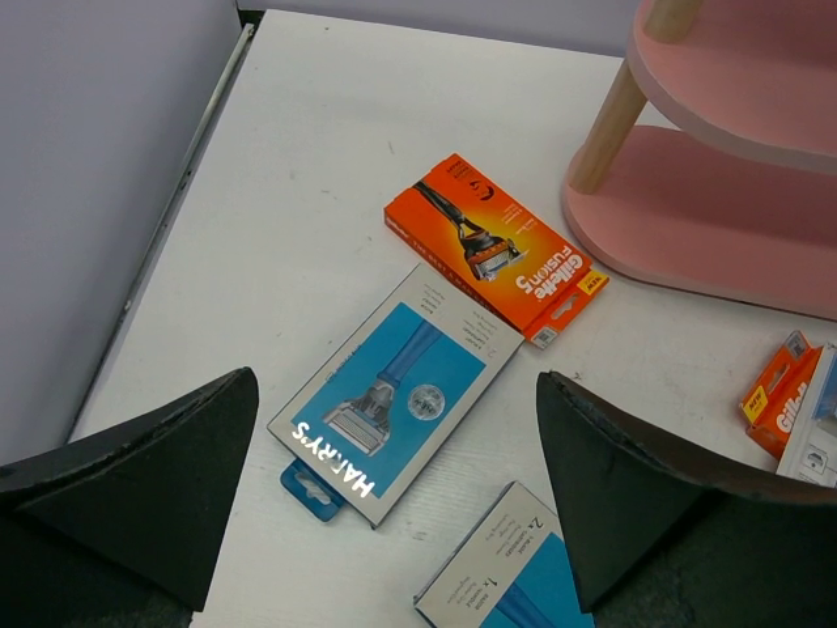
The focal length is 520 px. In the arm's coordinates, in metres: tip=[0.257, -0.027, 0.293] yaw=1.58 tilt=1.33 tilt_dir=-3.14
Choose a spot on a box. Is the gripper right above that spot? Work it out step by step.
Box: at (506, 576)
Spot straight below the gripper: (402, 489)
Offset right in the picture ≈ 0.073 m
Offset up in the picture ≈ -0.057 m
Picture right, in the arm's axes = (cos(yaw), sin(yaw)) = (cos(1.58), sin(1.58)) = (-0.009, 1.000)
Picture up, in the arm's axes = (-sin(yaw), cos(yaw)) = (-1.000, -0.009)
Move = offset right * picture right + offset up * picture up = 0.073 * (-0.009, 1.000) + (-0.057) * (-1.000, -0.009) = (0.056, 0.074) m
New position = tip + move = (0.257, -0.027) + (0.056, 0.074) = (0.313, 0.047) m
Distance to move = sqrt(0.056^2 + 0.074^2) = 0.093 m
Lined up (within 0.02 m)? 0.093 >= 0.02, so no
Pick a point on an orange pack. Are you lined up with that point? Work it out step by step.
Orange pack: at (504, 258)
Spot straight below the gripper: (402, 489)
Offset right in the picture ≈ 0.087 m
Offset up in the picture ≈ 0.201 m
Picture right, in the arm's axes = (cos(yaw), sin(yaw)) = (cos(1.58), sin(1.58)) = (-0.009, 1.000)
Picture up, in the arm's axes = (-sin(yaw), cos(yaw)) = (-1.000, -0.009)
Move = offset right * picture right + offset up * picture up = 0.087 * (-0.009, 1.000) + 0.201 * (-1.000, -0.009) = (-0.202, 0.085) m
New position = tip + move = (0.257, -0.027) + (-0.202, 0.085) = (0.055, 0.058) m
Distance to move = sqrt((-0.202)^2 + 0.085^2) = 0.219 m
Lined up (within 0.02 m)? 0.219 >= 0.02, so no
